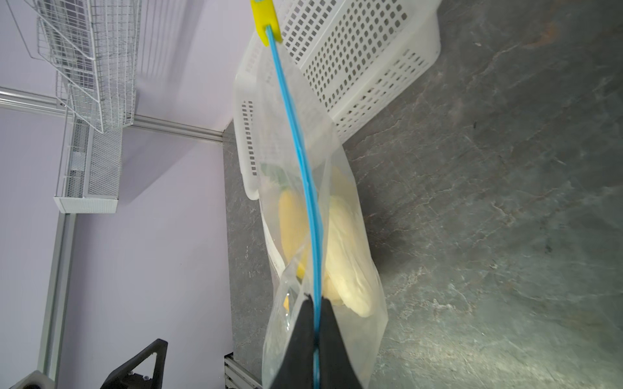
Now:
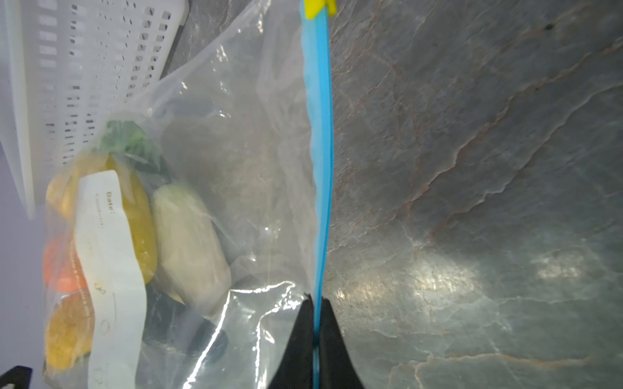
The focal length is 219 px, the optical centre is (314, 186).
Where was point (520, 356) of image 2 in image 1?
out of view
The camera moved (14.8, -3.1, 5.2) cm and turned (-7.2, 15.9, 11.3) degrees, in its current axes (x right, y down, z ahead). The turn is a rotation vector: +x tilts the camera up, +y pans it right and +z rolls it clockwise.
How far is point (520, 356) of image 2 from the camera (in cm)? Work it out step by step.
Match in image 1: out of view, so can't triangulate
Depth ≈ 10.6 cm
